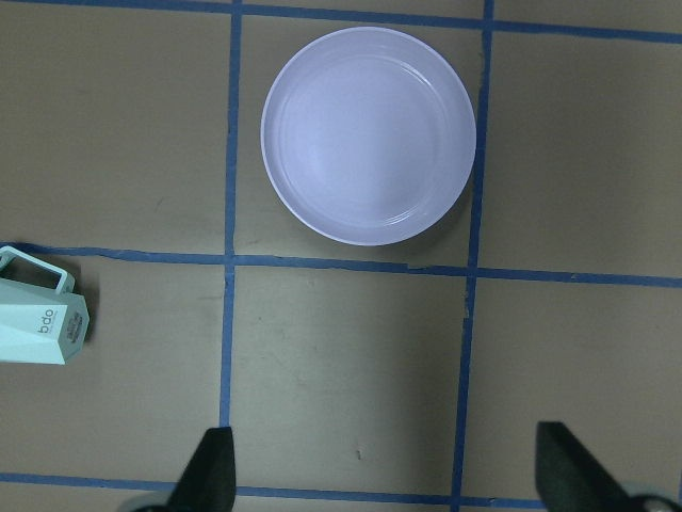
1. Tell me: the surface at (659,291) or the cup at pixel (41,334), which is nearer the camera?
The cup at pixel (41,334)
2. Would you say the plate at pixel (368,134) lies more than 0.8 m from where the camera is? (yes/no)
No
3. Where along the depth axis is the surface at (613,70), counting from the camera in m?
~0.484 m
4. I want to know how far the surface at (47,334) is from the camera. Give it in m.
~0.433 m
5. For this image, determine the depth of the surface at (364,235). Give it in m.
~0.475 m
